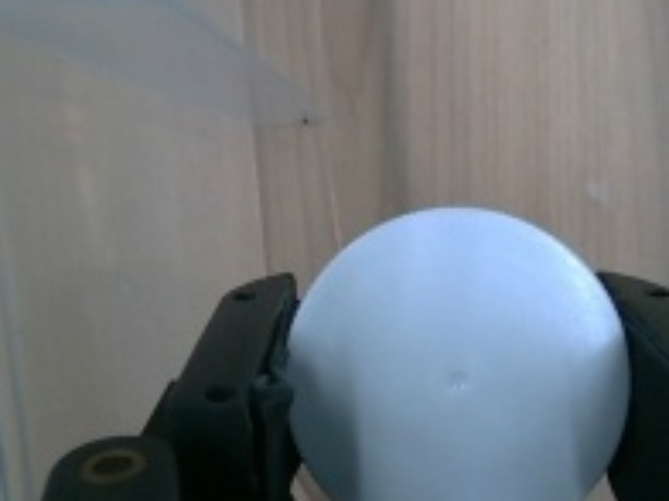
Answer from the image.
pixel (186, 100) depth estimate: 0.156 meters
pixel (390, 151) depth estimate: 0.150 meters
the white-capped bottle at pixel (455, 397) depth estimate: 0.079 meters
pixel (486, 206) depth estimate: 0.148 meters
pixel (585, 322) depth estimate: 0.080 meters
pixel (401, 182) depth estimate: 0.151 meters
